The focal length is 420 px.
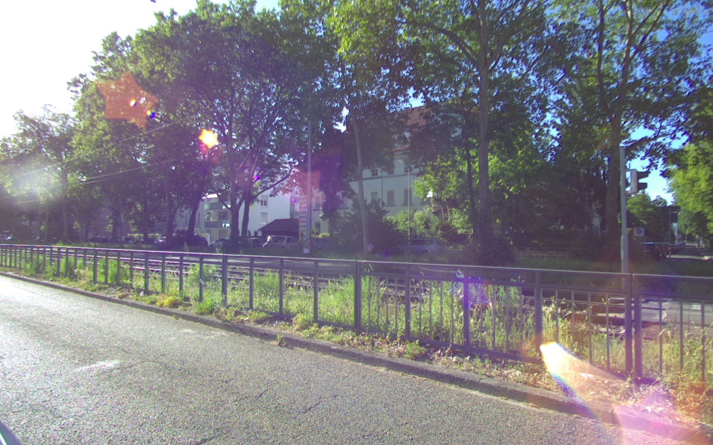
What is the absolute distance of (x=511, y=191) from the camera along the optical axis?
123ft

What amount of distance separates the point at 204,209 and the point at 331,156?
4643 centimetres

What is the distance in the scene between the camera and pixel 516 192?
34594 millimetres

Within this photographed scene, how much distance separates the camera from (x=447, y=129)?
2297 centimetres

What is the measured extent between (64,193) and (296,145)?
4077 cm

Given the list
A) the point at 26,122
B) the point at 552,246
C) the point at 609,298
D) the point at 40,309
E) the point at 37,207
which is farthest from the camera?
the point at 37,207

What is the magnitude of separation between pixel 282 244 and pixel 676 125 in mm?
29329

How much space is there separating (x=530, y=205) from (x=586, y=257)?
1562 cm

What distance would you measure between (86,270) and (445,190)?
3682 cm

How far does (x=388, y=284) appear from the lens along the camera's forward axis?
1362 cm

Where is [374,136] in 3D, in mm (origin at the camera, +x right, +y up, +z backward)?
(1314, 6178, -31379)

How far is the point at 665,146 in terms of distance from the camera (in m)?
22.6

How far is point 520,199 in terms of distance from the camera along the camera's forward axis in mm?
37042

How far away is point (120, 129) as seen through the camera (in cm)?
2943

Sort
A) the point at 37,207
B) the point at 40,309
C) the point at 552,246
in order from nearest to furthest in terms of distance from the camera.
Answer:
the point at 40,309
the point at 552,246
the point at 37,207

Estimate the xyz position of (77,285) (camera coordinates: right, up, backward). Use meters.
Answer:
(-7.20, -1.59, -10.53)

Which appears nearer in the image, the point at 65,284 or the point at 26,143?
the point at 65,284

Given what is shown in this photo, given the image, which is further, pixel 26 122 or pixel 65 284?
pixel 26 122

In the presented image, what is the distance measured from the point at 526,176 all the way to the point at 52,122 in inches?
2438

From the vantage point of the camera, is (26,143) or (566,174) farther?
(26,143)

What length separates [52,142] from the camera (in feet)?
171

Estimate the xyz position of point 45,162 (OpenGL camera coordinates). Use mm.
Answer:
(-44094, 8291, -57528)

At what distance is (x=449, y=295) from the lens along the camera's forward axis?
11001mm
